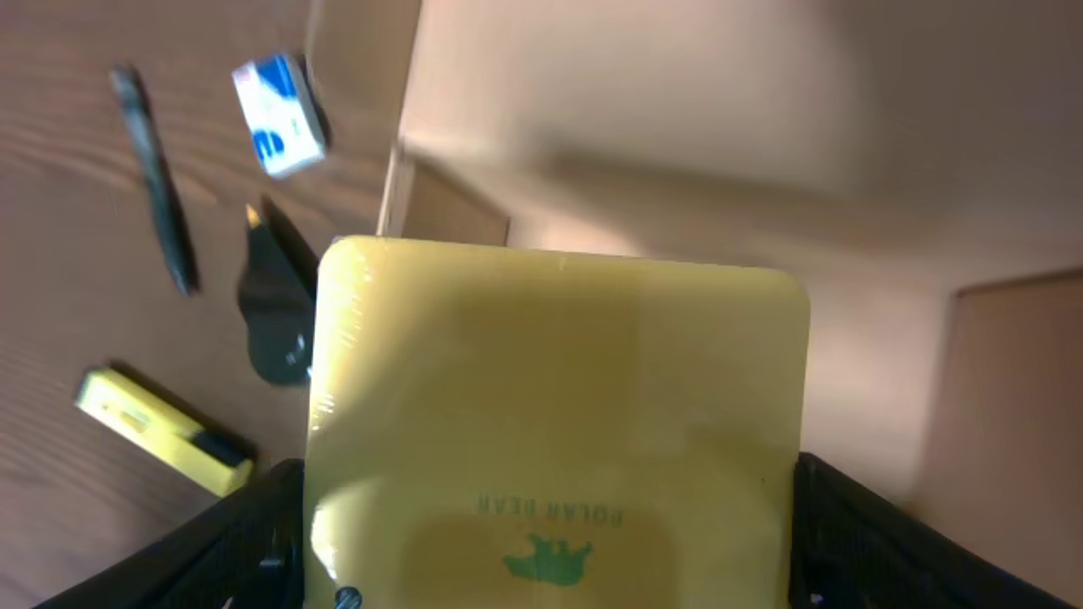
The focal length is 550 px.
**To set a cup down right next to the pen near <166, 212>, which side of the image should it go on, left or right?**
left

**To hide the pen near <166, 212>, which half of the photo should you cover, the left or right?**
left

